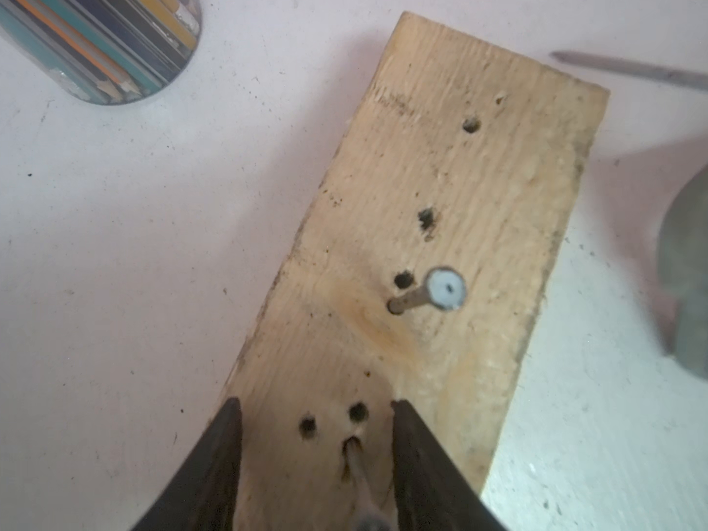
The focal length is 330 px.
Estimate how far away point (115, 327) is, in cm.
14.6
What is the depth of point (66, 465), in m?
0.135
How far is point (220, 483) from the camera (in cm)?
7.4
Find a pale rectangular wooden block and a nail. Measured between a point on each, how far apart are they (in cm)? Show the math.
Pale rectangular wooden block: pixel (327, 355), depth ≈ 10.2 cm
Nail: pixel (441, 290), depth ≈ 6.1 cm
Offset across the image ≈ 3.2 cm
Depth offset = 10.2 - 6.1 = 4.1 cm
Distance = √(offset across the image² + depth offset²) = √(3.2² + 4.1²) = 5.2 cm
